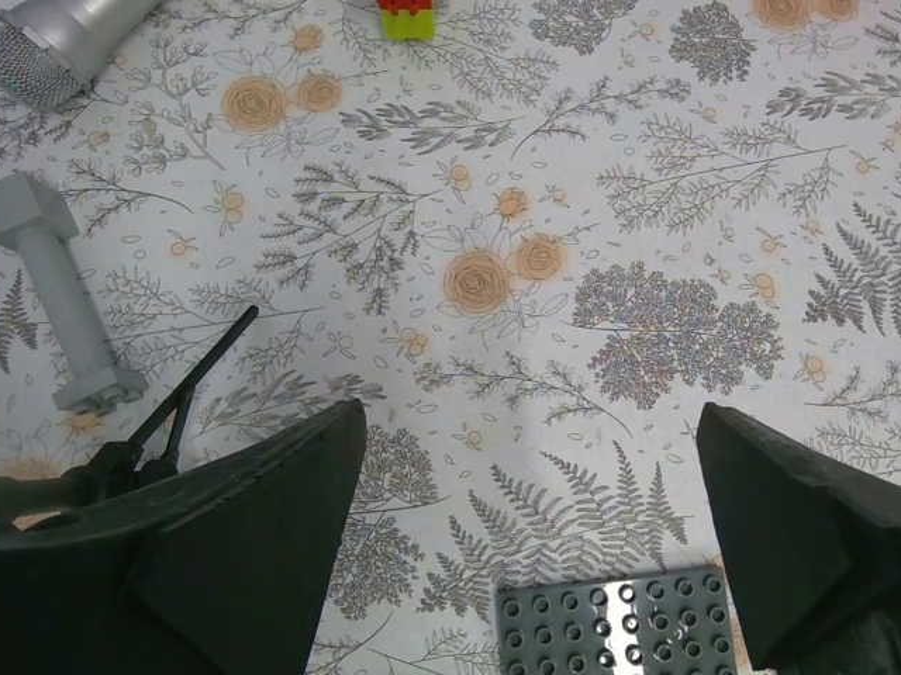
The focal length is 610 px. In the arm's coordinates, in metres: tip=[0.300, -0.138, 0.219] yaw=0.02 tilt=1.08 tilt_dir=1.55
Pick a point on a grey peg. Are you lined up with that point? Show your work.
Grey peg: pixel (17, 207)
Going straight down, the gripper lands at: (504, 450)
Error right in the picture ≈ -0.269 m
Error up in the picture ≈ 0.127 m
Picture right, in the arm's axes = (cos(yaw), sin(yaw)) = (cos(0.02), sin(0.02)) = (1.000, 0.020)
Picture up, in the arm's axes = (-sin(yaw), cos(yaw)) = (-0.020, 1.000)
Move = error right · picture right + error up · picture up = -0.269 · (1.000, 0.020) + 0.127 · (-0.020, 1.000) = (-0.272, 0.122) m
Goal = tip + move = (0.300, -0.138) + (-0.272, 0.122) = (0.028, -0.016) m
Length of the move = √((-0.272)² + 0.122²) = 0.298 m
Lined up (within 0.02 m)? 0.298 ≥ 0.02, so no
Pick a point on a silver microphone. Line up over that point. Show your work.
Silver microphone: pixel (42, 49)
Going straight down, the gripper lands at: (504, 450)
Error right in the picture ≈ -0.261 m
Error up in the picture ≈ 0.216 m
Picture right, in the arm's axes = (cos(yaw), sin(yaw)) = (cos(0.02), sin(0.02)) = (1.000, 0.020)
Picture up, in the arm's axes = (-sin(yaw), cos(yaw)) = (-0.020, 1.000)
Move = error right · picture right + error up · picture up = -0.261 · (1.000, 0.020) + 0.216 · (-0.020, 1.000) = (-0.265, 0.211) m
Goal = tip + move = (0.300, -0.138) + (-0.265, 0.211) = (0.035, 0.073) m
Length of the move = √((-0.265)² + 0.211²) = 0.339 m
Lined up before moving (within 0.02 m)? 0.339 ≥ 0.02, so no
